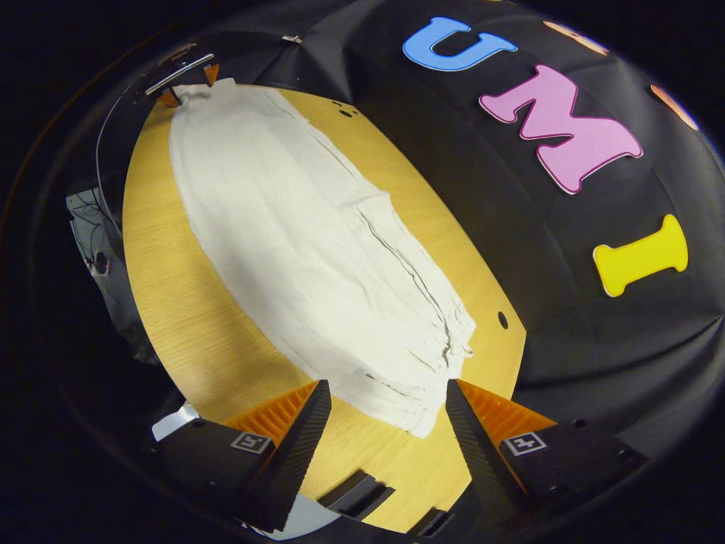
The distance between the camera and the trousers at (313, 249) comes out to 12 inches.
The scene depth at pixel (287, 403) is 4 inches.
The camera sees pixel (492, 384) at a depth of 15 inches.
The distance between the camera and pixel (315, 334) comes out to 10 inches.
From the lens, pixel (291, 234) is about 11 inches away.
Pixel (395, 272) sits 15 inches from the camera.
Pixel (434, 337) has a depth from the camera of 14 inches.
